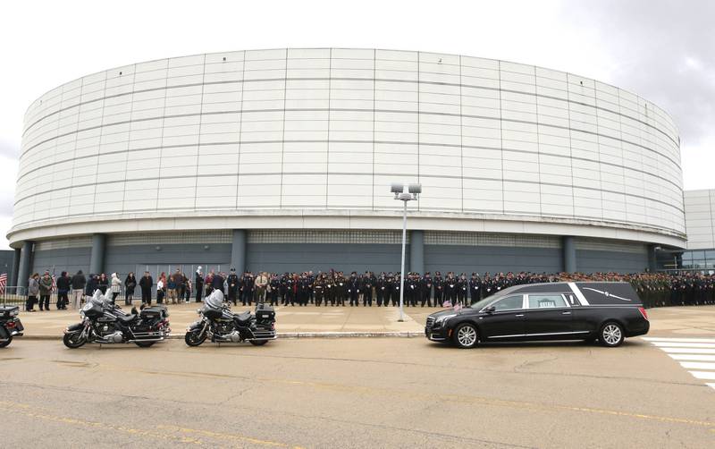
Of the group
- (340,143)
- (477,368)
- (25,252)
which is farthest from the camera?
(25,252)

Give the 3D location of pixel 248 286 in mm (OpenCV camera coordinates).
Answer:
(-5702, 3262, 24375)

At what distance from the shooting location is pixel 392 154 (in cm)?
2958

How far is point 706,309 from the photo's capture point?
23.8 m

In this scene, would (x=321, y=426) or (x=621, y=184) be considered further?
(x=621, y=184)

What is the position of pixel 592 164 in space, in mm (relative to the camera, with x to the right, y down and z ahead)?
(16726, -4301, 33094)

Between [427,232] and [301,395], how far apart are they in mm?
23714

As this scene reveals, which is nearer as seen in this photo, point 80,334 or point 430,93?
point 80,334

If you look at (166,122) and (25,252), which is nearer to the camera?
(166,122)

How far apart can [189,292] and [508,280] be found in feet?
57.1

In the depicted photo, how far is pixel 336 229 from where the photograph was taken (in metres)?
29.1

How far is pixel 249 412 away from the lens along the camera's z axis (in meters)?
5.95

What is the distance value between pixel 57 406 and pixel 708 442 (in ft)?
25.7

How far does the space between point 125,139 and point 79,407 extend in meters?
30.0

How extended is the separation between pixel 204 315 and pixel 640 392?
31.5 feet

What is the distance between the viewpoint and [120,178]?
3173 centimetres

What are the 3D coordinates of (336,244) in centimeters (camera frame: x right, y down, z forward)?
(-133, 127, 2930)

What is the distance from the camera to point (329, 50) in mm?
30469

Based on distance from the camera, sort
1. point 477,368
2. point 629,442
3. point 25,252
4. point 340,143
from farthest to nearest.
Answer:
point 25,252, point 340,143, point 477,368, point 629,442

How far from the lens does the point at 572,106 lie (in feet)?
109

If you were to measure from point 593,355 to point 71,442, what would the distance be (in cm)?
994

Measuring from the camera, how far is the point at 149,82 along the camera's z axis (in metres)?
32.3

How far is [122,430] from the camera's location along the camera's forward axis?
5.21 m
